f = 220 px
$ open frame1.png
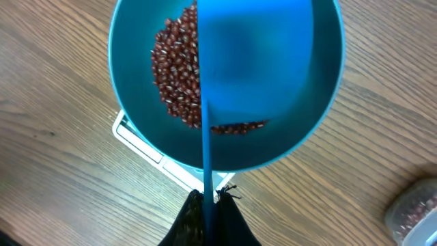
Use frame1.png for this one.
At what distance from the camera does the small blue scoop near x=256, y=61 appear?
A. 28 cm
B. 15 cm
B
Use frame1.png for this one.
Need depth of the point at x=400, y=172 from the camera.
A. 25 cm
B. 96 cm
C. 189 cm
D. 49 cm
A
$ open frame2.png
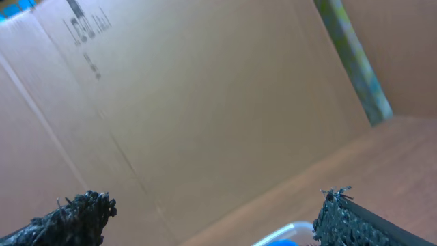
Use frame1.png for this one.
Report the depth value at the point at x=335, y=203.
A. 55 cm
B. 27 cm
B
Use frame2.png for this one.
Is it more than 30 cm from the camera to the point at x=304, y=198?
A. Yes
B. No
A
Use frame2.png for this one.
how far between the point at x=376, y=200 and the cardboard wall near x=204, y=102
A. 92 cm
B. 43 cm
B
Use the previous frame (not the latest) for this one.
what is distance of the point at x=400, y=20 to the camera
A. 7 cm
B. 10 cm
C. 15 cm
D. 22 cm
D
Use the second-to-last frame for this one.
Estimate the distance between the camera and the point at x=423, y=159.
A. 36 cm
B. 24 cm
B
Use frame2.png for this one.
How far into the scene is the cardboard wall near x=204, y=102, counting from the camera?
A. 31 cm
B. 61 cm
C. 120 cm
B
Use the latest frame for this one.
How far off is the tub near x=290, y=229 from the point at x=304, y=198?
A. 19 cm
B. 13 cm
A
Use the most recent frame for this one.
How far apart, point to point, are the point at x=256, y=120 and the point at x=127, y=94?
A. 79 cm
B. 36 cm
B
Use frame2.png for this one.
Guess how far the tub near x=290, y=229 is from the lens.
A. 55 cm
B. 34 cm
B
